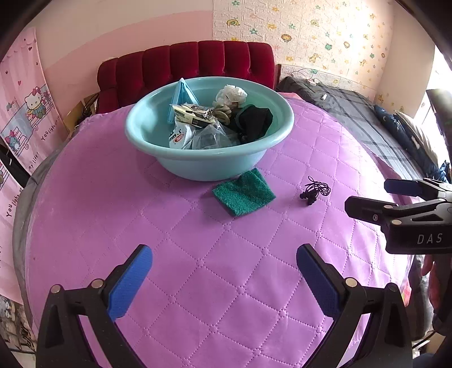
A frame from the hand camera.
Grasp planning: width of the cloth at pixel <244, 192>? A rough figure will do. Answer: 73 millimeters
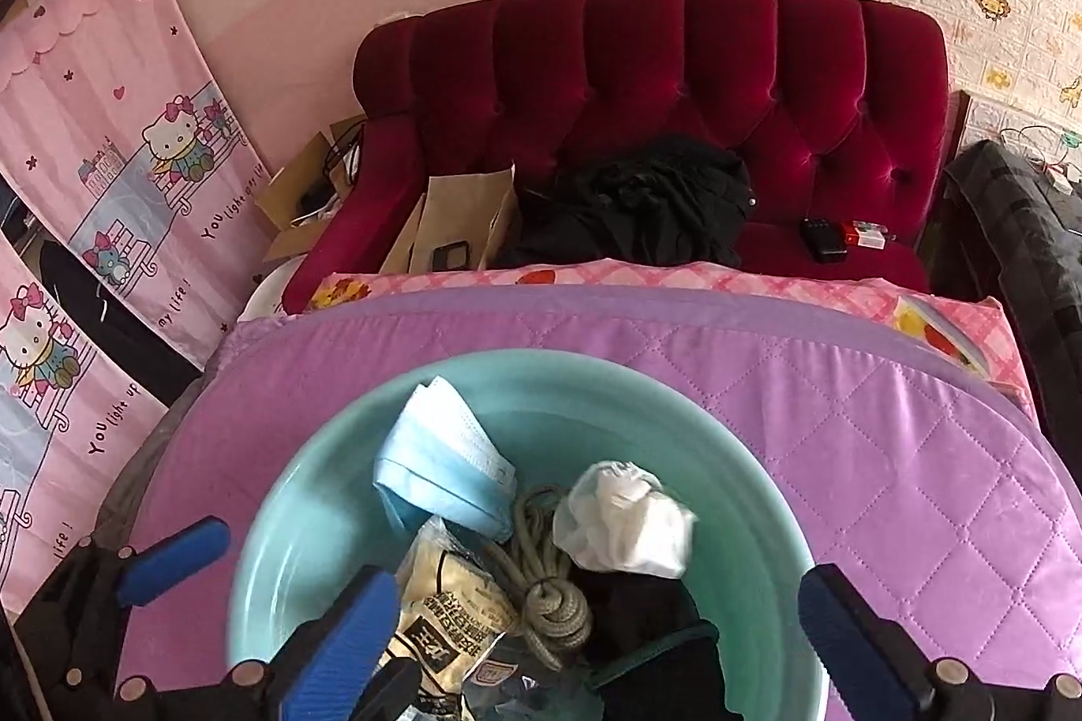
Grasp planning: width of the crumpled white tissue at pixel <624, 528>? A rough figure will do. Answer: 43 millimeters
